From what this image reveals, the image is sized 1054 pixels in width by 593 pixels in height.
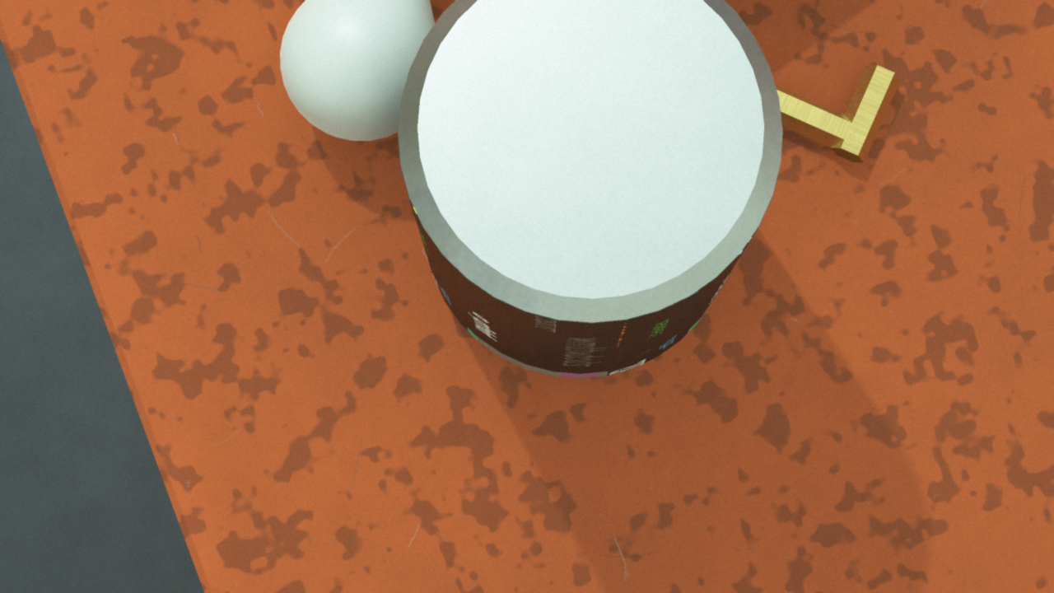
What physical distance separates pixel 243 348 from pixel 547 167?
134mm

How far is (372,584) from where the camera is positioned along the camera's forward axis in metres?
0.490

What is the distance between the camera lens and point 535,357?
0.462m

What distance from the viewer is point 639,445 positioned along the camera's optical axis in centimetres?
49.4

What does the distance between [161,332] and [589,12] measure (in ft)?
0.513

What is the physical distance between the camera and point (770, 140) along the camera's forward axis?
1.293 ft

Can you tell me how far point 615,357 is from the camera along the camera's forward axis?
0.456 metres

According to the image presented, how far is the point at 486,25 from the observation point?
0.396m

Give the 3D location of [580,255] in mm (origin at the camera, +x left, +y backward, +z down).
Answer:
(-10, -389, -8)

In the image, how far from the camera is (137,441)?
134.8cm

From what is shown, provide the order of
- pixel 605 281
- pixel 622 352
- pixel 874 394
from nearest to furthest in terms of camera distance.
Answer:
pixel 605 281 < pixel 622 352 < pixel 874 394

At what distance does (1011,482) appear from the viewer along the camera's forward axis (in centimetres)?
49.3

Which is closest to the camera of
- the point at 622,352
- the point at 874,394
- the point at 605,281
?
the point at 605,281

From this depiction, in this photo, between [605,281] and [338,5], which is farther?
[338,5]

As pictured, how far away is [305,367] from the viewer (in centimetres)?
49.7

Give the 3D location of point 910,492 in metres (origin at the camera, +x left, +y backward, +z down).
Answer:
(-0.091, -0.493, 0.047)

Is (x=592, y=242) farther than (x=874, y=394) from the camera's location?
No

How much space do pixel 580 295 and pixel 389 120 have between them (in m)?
0.108

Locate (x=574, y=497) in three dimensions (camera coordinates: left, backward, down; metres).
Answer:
(-0.011, -0.493, 0.048)

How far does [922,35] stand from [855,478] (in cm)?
11.1

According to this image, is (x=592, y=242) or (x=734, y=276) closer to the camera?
(x=592, y=242)

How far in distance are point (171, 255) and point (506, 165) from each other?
13.8cm

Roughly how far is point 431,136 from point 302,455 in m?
0.127
